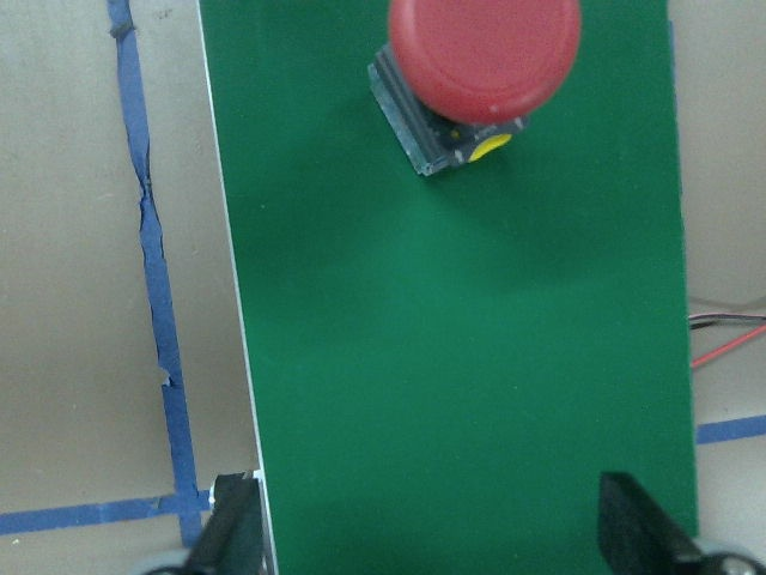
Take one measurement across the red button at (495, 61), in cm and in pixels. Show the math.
Real span ≈ 3.6 cm
Opposite edges: (397, 61), (572, 61)
Span in the image = 572 - 397 = 175 px
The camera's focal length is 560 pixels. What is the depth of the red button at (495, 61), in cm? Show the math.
Distance from the camera = focal length * real span / span in the image = 560 * 3.6 / 175 = 11.5 cm
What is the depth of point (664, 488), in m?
0.194
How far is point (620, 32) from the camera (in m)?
0.179
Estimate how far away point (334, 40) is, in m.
0.174
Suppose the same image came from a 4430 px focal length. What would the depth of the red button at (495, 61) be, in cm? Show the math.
Distance from the camera = focal length * real span / span in the image = 4430 * 3.6 / 175 = 91.1 cm
